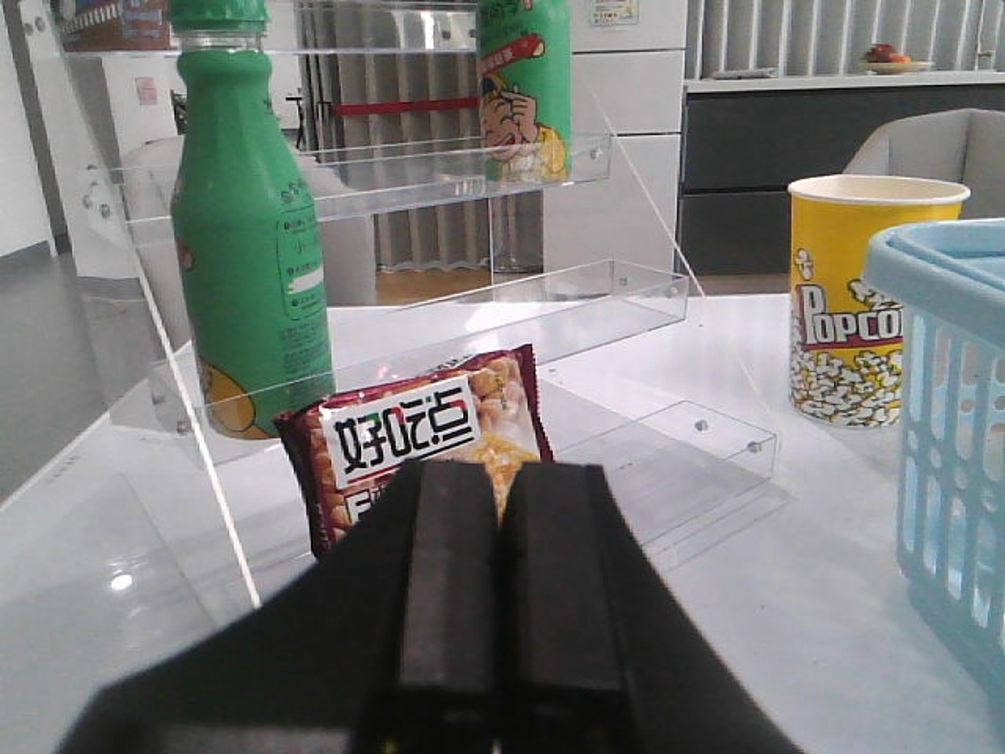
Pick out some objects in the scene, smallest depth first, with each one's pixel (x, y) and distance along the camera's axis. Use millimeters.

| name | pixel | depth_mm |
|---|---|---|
| light blue plastic basket | [949, 277] | 308 |
| green bottle | [248, 247] | 351 |
| brown snack bag | [343, 450] | 351 |
| green can | [523, 46] | 508 |
| yellow paper cup | [847, 338] | 568 |
| beige chair | [966, 146] | 1583 |

